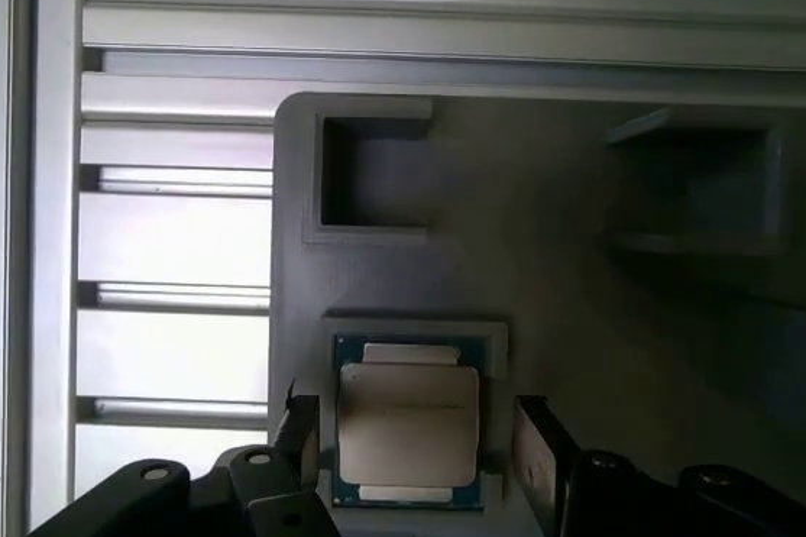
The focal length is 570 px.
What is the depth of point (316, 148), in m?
0.147
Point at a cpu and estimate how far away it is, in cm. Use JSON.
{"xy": [408, 420], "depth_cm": 17.2}
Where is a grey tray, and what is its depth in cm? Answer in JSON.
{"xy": [560, 262], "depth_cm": 18.5}
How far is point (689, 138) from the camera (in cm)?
16.4
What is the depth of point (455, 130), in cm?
18.4
